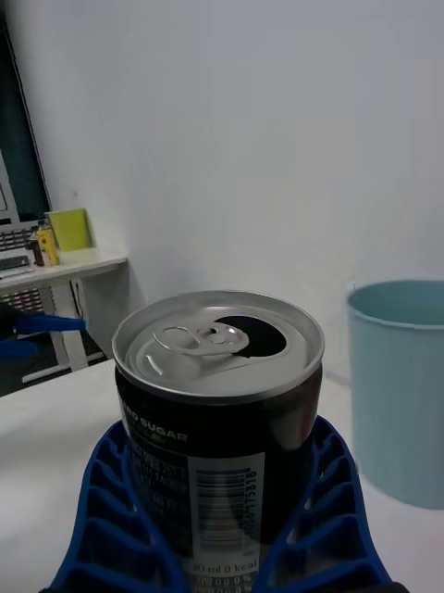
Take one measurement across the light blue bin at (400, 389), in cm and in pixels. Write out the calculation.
True size ≈ 26.3 cm
Opposite edges: (395, 281), (395, 498)
Apparent size = 498 − 281 = 217 px
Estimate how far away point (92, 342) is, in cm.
313.2
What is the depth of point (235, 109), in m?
0.743
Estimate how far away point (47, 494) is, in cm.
49.1
